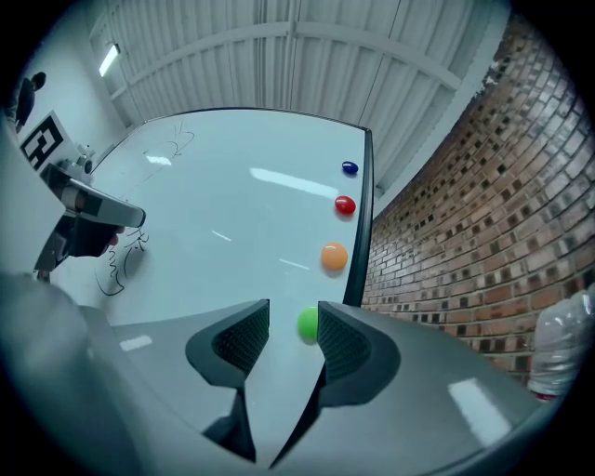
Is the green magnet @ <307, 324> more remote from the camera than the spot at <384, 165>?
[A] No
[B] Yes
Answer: A
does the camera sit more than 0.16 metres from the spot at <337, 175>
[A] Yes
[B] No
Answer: A
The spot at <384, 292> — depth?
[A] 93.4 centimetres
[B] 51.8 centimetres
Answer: A
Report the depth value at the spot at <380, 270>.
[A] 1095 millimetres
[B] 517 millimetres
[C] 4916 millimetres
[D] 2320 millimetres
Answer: A
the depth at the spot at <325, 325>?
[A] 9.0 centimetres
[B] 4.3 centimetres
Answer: A
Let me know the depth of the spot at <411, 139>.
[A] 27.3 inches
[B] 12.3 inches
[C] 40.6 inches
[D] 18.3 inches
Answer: C
